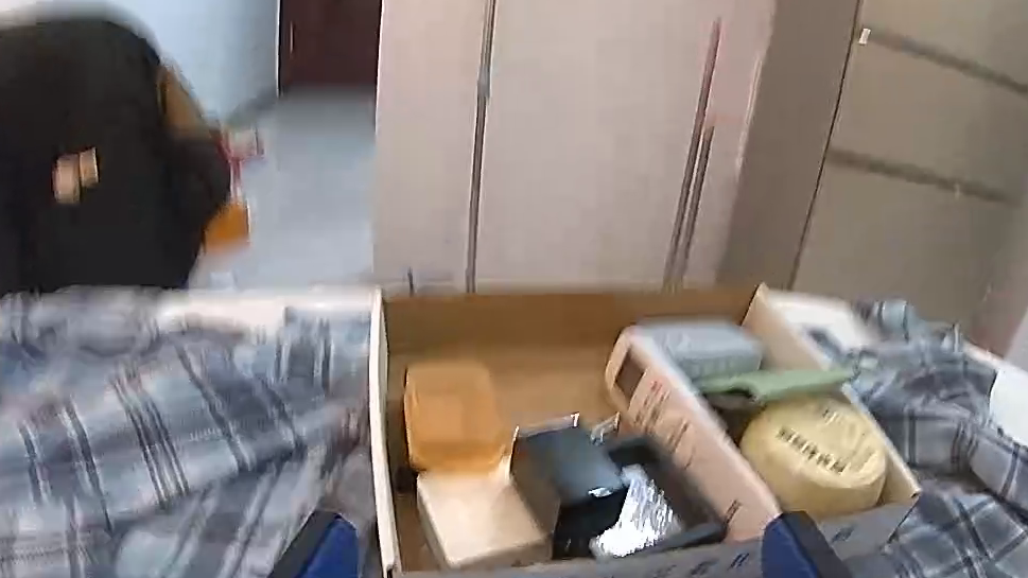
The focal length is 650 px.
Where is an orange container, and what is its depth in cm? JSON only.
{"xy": [452, 417], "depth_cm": 27.4}
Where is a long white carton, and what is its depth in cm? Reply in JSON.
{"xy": [669, 417], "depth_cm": 31.3}
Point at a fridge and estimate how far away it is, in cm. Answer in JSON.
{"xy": [935, 56], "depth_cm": 100.3}
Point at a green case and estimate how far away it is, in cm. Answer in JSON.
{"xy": [765, 382], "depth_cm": 29.4}
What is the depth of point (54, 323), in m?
0.330
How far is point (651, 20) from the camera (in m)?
1.408
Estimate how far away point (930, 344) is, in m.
0.430
